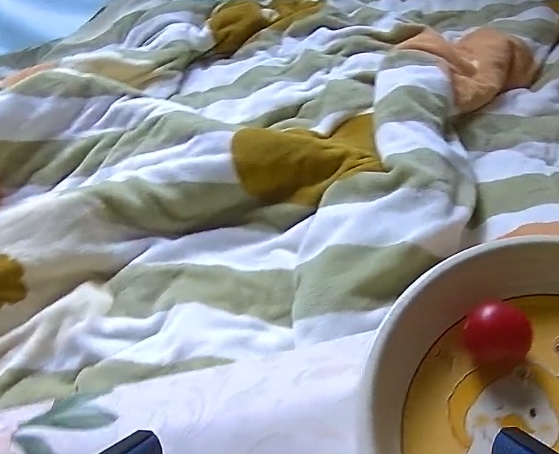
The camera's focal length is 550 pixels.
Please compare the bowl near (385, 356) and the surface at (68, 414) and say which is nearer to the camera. The bowl near (385, 356).
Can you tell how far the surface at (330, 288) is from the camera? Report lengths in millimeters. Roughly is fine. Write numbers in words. Four hundred sixty-five millimetres.
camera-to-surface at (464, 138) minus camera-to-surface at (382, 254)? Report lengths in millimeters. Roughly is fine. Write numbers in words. Two hundred seventeen millimetres.
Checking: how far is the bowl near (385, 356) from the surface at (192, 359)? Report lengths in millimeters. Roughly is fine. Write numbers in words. Two hundred sixty-nine millimetres.
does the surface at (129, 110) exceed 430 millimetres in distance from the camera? Yes.
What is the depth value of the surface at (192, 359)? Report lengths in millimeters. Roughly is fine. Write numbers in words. Four hundred fifty-five millimetres.
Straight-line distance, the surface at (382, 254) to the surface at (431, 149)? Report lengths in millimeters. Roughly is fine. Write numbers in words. One hundred sixty-four millimetres.
